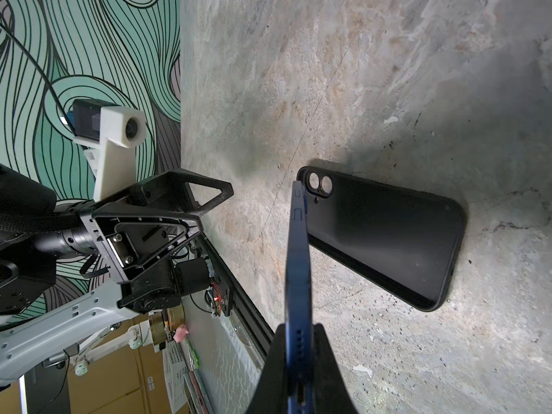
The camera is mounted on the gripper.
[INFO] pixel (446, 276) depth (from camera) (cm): 14.0
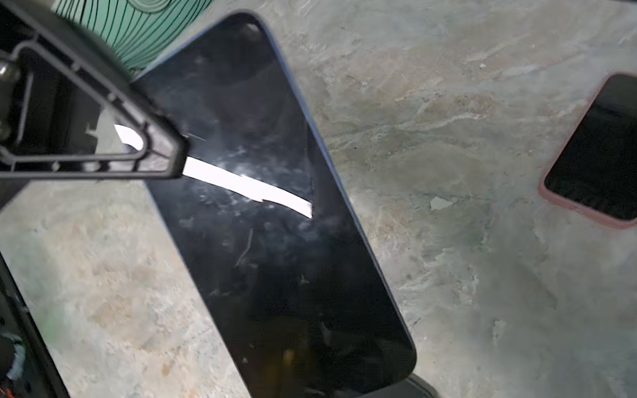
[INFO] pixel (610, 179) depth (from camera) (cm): 33.9
